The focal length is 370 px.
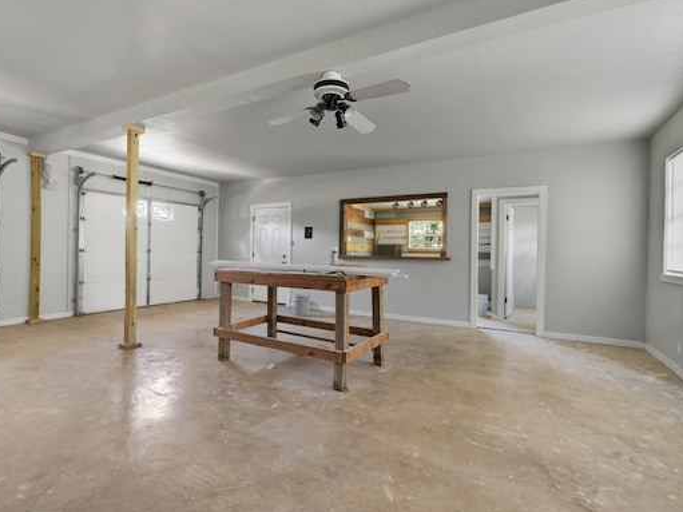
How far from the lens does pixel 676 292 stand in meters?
3.74

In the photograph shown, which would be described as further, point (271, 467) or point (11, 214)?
point (11, 214)

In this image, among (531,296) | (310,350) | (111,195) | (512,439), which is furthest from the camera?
(531,296)

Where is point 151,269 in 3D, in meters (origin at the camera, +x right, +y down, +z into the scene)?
(-3.68, 0.26, 6.94)

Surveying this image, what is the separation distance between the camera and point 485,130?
4496 mm

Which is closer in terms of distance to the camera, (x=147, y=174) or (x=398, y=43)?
(x=398, y=43)

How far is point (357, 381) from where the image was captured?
317 centimetres

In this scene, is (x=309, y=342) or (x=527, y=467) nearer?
(x=527, y=467)

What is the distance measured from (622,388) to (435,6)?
3348mm

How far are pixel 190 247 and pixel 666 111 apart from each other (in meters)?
7.62

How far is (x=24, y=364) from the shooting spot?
11.0ft

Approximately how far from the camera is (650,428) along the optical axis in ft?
8.16

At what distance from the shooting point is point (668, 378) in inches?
138

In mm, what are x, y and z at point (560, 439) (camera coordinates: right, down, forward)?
(1333, 1119, 2302)

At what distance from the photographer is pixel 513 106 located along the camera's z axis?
12.4ft

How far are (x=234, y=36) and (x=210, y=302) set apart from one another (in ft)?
19.5

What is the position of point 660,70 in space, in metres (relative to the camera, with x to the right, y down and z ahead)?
(2.52, -1.47, 3.04)

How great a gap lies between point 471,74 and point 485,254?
5626mm

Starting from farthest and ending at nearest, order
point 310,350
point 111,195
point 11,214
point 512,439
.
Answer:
point 111,195 > point 11,214 > point 310,350 > point 512,439

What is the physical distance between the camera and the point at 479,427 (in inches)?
95.3

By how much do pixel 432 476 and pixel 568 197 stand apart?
15.0 feet

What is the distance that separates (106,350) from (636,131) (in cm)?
654

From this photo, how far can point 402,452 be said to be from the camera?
207cm
